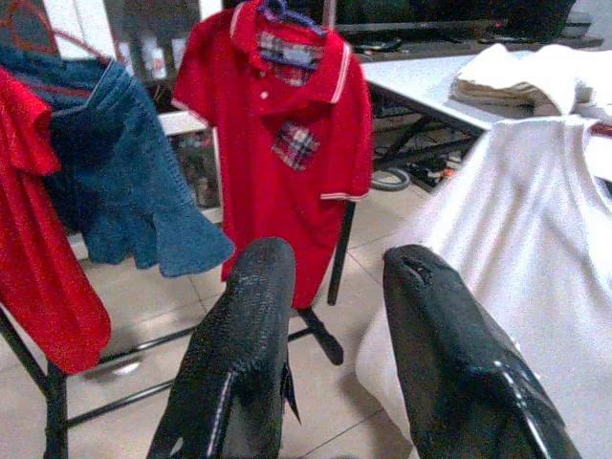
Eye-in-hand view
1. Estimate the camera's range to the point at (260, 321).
6.5cm.
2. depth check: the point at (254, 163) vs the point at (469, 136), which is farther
The point at (254, 163).
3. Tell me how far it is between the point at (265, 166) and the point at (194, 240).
24.1cm.
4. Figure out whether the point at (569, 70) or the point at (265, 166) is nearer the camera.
The point at (569, 70).
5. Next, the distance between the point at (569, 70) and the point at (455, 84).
15.9cm.
